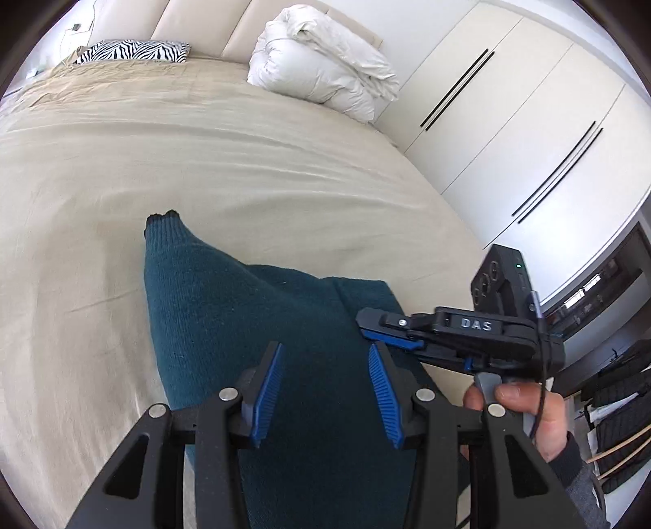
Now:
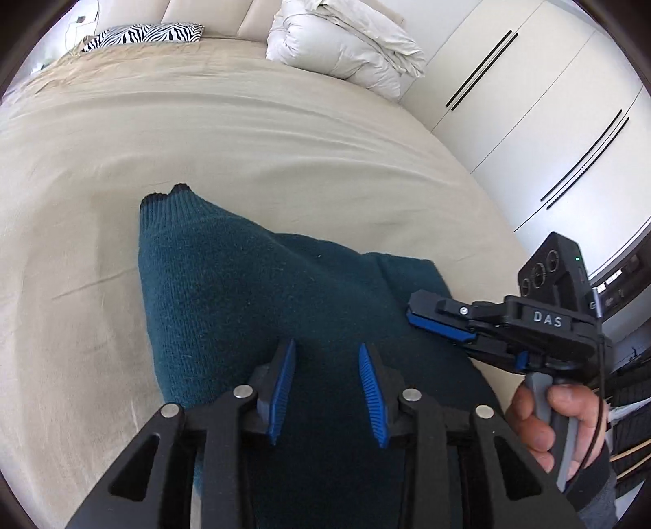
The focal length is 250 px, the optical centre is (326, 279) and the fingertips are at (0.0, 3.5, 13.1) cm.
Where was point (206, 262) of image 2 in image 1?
[196, 277]
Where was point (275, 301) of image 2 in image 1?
[252, 315]
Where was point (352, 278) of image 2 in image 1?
[312, 298]
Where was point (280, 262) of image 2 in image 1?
[253, 286]
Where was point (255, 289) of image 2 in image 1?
[235, 306]
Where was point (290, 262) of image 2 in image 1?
[261, 287]
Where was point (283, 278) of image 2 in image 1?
[257, 298]
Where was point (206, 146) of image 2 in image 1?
[192, 181]
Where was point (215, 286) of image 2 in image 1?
[203, 298]
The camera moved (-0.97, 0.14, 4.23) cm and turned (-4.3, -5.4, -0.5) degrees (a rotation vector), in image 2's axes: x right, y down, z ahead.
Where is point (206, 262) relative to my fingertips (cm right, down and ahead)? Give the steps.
Same point in image 1: (196, 277)
Lens distortion: too large to triangulate
Depth ≈ 11.6 cm
Right of the camera ≈ -6.1 cm
Down from the camera ≈ -0.9 cm
Offset = (right, down, depth) − fingertips = (-6.1, -0.9, 11.6) − (0.0, 3.5, 13.1) = (-6.1, -4.4, -1.5) cm
Would closing now pinch that exact spot? no
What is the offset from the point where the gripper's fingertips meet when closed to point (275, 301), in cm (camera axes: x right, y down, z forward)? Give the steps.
Same point in image 1: (252, 315)
Lens distortion: small
Without the rotation = (252, 315) rotated by (4.3, 5.4, 0.5) degrees = (277, 295)
Parallax in y = 295 − 301 = -6 px, too small to triangulate
Depth ≈ 12.7 cm
Right of the camera = (x − centre x) × depth ÷ focal length = (275 − 326) × 12.7 ÷ 250 = -2.6 cm
Down from the camera = (y − centre y) × depth ÷ focal length = (301 − 279) × 12.7 ÷ 250 = 1.1 cm
Offset = (right, down, depth) − fingertips = (-2.6, 1.1, 12.7) − (0.0, 3.5, 13.1) = (-2.6, -2.4, -0.4) cm
Would closing now pinch that exact spot? no
